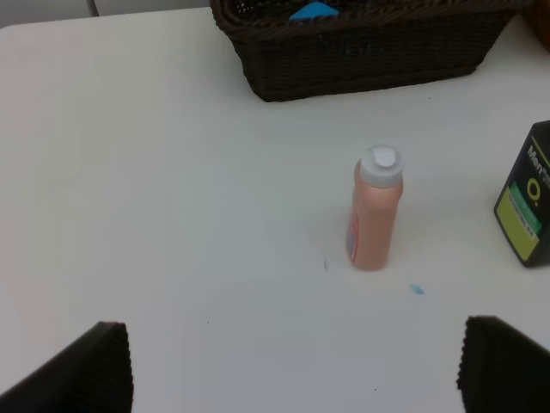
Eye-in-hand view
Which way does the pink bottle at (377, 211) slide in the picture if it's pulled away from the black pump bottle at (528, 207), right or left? Left.
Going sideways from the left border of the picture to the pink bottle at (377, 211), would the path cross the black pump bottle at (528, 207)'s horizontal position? No.
